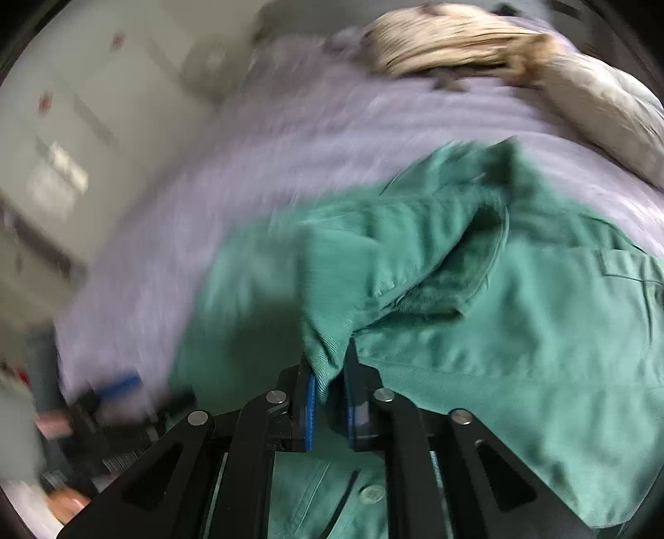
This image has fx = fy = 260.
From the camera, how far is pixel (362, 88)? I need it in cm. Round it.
About 40 cm.

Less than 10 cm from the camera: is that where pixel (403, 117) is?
No.

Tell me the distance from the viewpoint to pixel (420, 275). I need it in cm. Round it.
About 14 cm.

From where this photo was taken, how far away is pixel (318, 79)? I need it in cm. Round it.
About 56 cm.

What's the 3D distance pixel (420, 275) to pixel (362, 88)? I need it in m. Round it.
About 0.46 m.

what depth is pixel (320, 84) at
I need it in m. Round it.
About 0.52 m.

